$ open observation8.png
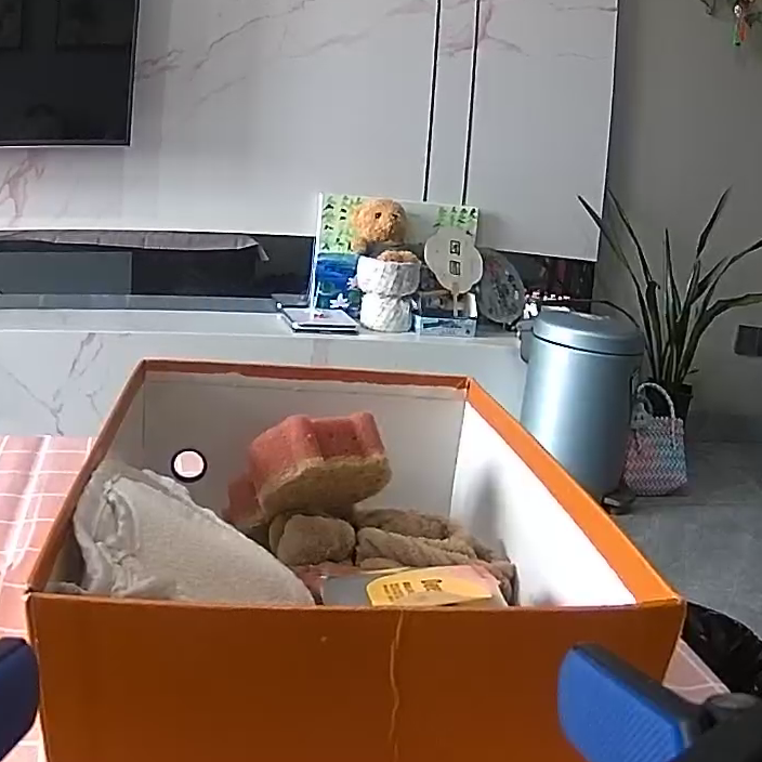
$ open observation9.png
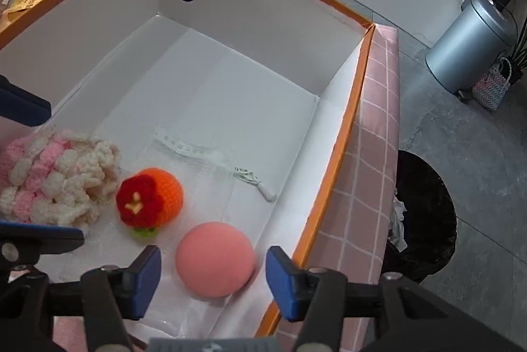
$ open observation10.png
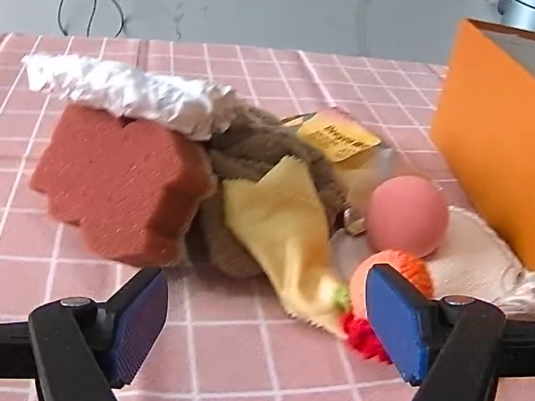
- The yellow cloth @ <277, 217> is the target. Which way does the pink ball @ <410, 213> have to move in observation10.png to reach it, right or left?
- left
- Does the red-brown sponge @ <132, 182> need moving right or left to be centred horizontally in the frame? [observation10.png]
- right
